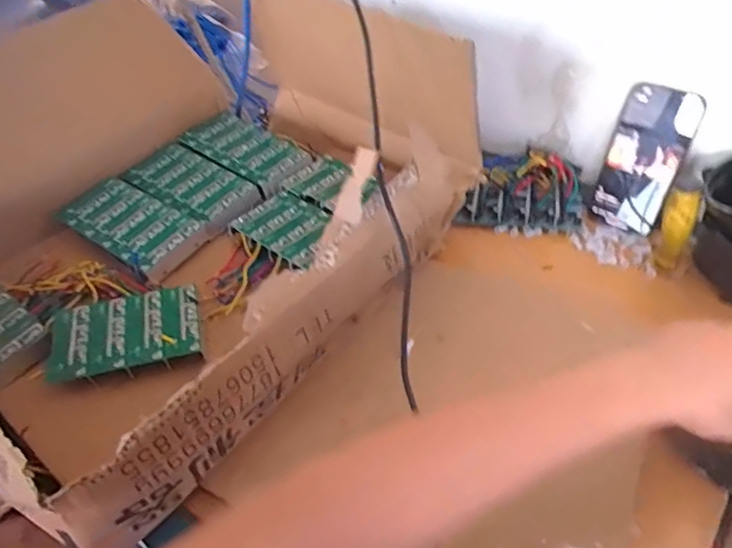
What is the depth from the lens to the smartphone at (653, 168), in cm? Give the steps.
Edge pixels: (672, 87), (614, 227)
Physical size across the line of sight ≈ 17.2 cm
Apparent size = √((672 − 614)² + (227 − 87)²) = 152 px
Focal length ≈ 580 px
Depth = focal length × physical size ÷ apparent size = 580 × 17.2 ÷ 152 = 65.6 cm
